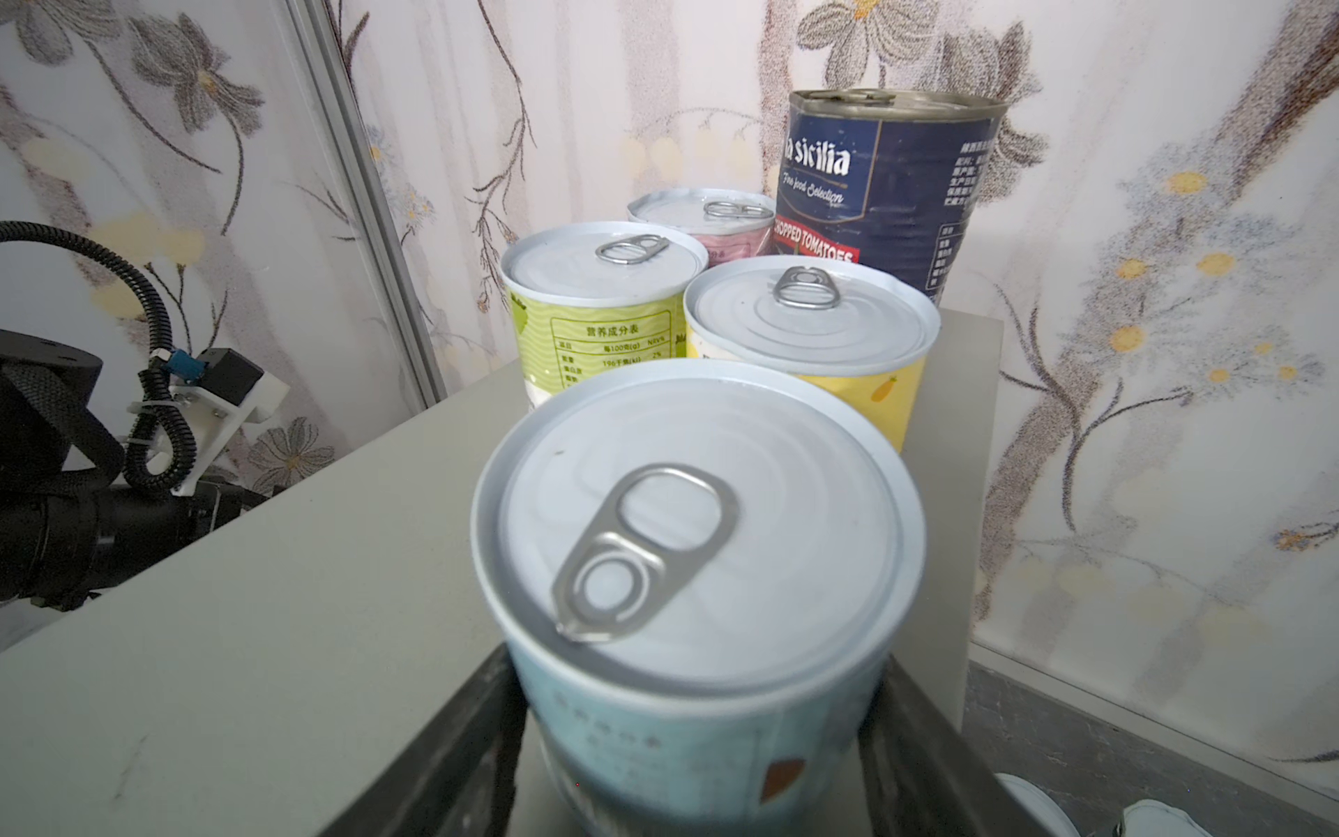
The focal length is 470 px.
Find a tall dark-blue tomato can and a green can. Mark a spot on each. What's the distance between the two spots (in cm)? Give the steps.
Tall dark-blue tomato can: at (886, 155), depth ≈ 14.9 cm
Green can: at (597, 280), depth ≈ 16.2 cm
Offset in the image plane ≈ 9.9 cm
Depth offset = 16.2 - 14.9 = 1.3 cm
Distance = √(offset in the image plane² + depth offset²) = √(9.9² + 1.3²) = 10.0 cm
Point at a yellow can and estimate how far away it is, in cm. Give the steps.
Location: (825, 321)
Edge pixels: (700, 275), (921, 375)
Apparent span = √((921 - 700)² + (375 - 275)²) = 243 px
Actual span ≈ 7.5 cm
Depth = focal length × actual span / apparent span = 470 × 7.5 / 243 = 14.5 cm
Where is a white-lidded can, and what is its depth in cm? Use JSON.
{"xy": [699, 518], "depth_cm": 7.5}
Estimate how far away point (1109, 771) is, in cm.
40.5
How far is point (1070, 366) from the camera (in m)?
0.373
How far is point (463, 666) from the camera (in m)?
0.118
